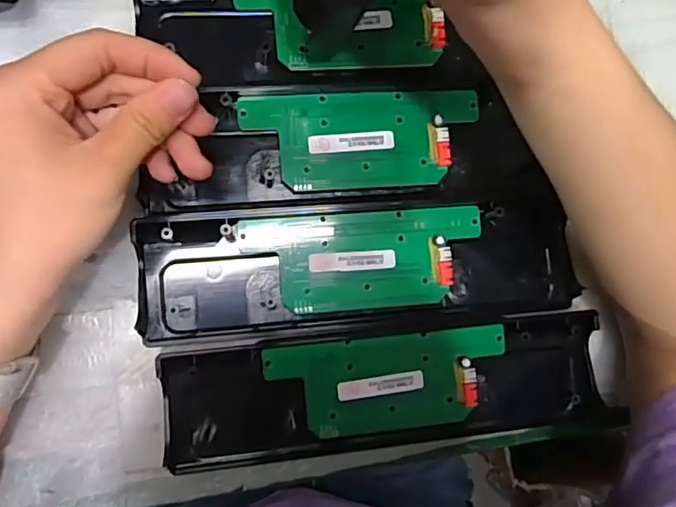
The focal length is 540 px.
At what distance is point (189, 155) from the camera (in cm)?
25.1

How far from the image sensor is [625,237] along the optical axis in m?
0.248

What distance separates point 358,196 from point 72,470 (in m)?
0.217

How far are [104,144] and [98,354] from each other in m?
0.127

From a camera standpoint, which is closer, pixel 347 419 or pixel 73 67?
pixel 73 67

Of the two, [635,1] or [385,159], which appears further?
[635,1]

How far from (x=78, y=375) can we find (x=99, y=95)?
5.85 inches

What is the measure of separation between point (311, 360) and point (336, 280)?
46 millimetres

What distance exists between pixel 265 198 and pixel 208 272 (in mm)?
53

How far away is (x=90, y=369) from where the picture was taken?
291 mm

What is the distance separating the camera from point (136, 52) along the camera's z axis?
0.226 meters

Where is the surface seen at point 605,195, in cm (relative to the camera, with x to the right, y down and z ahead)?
(11.6, -2.5, 23.5)

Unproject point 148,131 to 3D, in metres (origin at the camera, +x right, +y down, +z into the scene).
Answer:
(-0.081, -0.052, 0.231)

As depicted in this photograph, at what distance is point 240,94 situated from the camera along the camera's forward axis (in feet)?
0.988

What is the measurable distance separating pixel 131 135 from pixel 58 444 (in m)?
0.175

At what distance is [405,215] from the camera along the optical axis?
1.022 feet

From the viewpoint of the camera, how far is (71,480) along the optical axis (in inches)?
11.52

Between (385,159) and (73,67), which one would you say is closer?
(73,67)

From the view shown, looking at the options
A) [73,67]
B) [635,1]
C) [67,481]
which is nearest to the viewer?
[73,67]

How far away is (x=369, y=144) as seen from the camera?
12.22 inches

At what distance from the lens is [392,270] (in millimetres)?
309

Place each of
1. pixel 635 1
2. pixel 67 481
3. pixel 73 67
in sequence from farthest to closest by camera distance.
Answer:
pixel 635 1 → pixel 67 481 → pixel 73 67

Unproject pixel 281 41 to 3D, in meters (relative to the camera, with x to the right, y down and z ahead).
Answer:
(-0.032, -0.120, 0.308)
